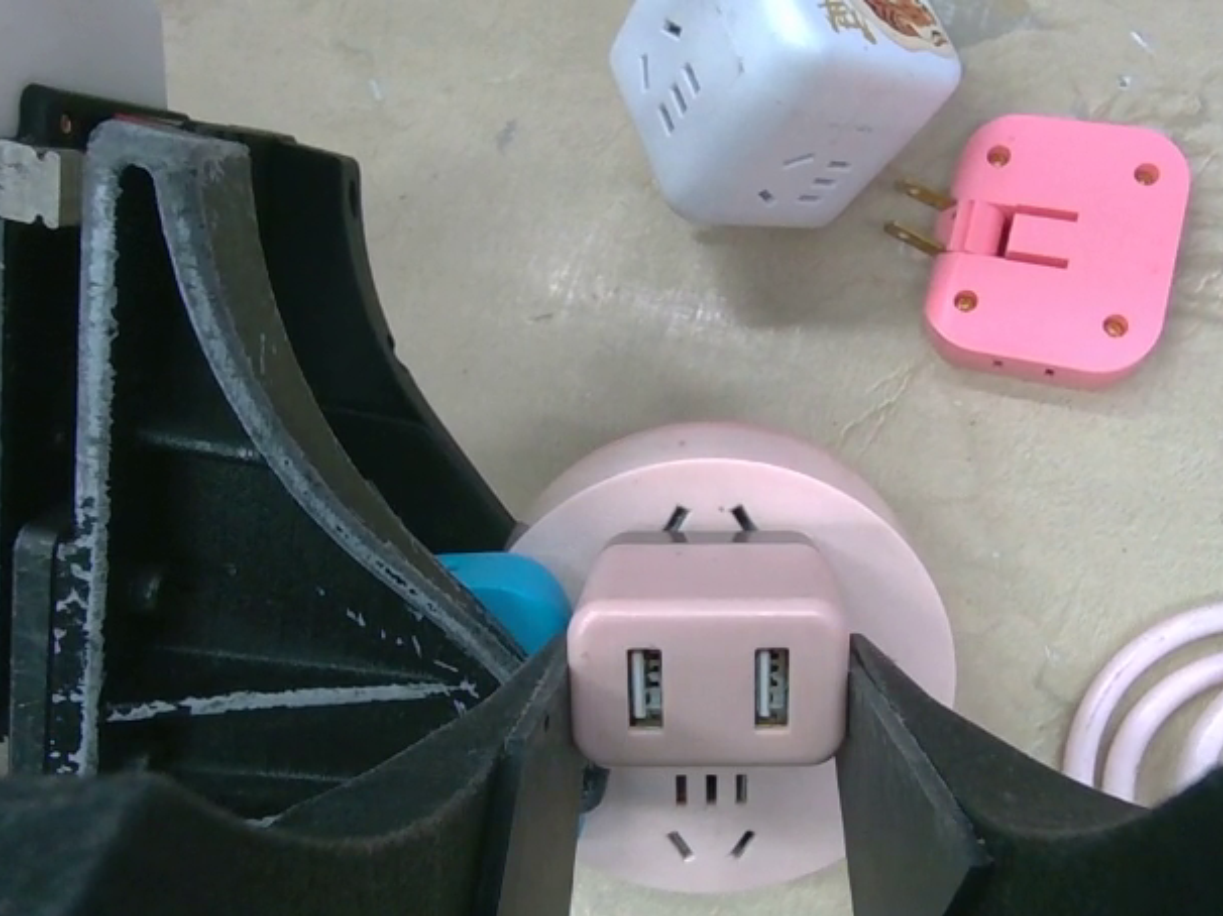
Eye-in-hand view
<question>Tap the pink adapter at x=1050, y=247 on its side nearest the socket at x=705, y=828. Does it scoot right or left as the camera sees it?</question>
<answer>right</answer>
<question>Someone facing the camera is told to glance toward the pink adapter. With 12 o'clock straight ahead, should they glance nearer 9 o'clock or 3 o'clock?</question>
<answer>9 o'clock</answer>
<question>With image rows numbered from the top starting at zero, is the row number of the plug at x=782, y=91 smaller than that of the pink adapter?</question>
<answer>yes</answer>
